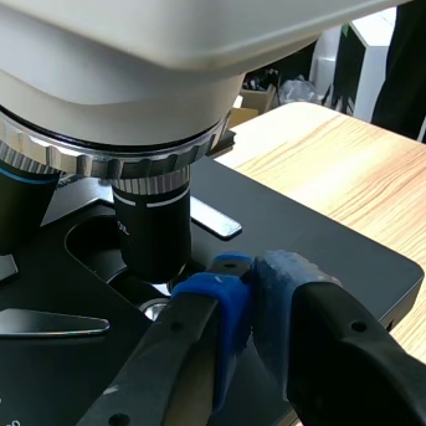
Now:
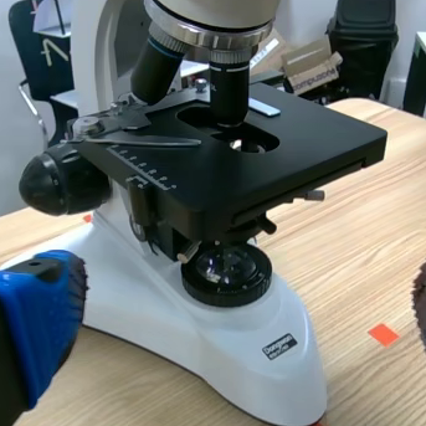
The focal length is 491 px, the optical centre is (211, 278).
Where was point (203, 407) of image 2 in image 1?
out of view
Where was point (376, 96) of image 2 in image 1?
[306, 76]
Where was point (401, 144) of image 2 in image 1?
[359, 165]
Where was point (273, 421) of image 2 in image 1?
out of view
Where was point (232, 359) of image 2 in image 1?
out of view
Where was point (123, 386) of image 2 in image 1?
out of view
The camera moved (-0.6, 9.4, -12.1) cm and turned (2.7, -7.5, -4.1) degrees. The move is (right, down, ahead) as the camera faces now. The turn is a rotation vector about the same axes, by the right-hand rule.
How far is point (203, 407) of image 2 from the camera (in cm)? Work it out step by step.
Match in image 1: out of view, so can't triangulate
Depth by eye ~ 35.6 cm
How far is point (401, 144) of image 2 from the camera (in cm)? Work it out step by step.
Match in image 1: (359, 165)
Lens distortion: small
With the camera's turn undone = (359, 165) rotated by (-2.7, 7.5, 4.1) degrees = (438, 198)
Parallax in y = 198 - 144 = 54 px
Pixels from centre = 198 - 278 = -80 px
Depth = (focal length * move down - pixels from centre * move ahead) / parallax = (491 * 9.4 - (-80) * (-12.1)) / 54 = (4615.4 - 968) / 54 = 3647.4 / 54 = 67.5 cm
